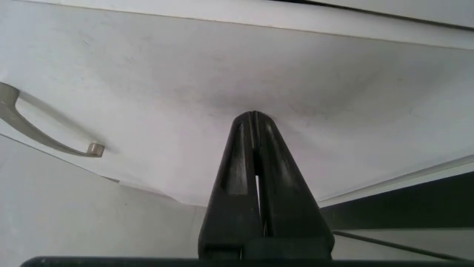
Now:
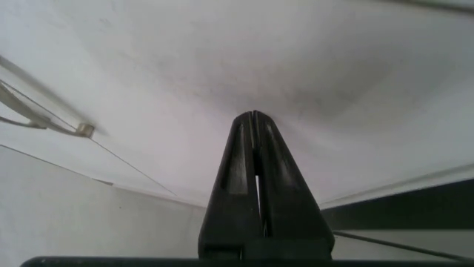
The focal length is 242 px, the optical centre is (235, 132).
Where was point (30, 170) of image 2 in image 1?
[38, 167]
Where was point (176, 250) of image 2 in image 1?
[180, 247]
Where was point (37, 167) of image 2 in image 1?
[45, 164]
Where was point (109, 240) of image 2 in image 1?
[115, 237]
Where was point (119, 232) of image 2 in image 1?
[124, 229]
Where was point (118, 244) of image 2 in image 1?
[123, 240]
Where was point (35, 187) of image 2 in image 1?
[43, 183]
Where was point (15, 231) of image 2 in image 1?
[24, 226]
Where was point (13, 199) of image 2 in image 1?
[22, 195]
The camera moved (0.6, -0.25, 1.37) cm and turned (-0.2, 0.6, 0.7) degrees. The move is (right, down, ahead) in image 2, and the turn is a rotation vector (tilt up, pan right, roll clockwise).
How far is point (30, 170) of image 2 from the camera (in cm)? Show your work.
In image 1: (38, 167)
Lens distortion: small
Without the rotation = (38, 167) rotated by (0.2, -0.6, -0.7) degrees = (34, 169)
Shift in x = 34 - 30 = 4 px, too small to triangulate
Estimated depth ~ 97.7 cm
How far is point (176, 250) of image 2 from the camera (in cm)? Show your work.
In image 1: (180, 247)
Lens distortion: small
Without the rotation = (180, 247) rotated by (0.2, -0.6, -0.7) degrees = (179, 247)
Shift in x = 179 - 176 = 3 px, too small to triangulate
Estimated depth ~ 85.5 cm
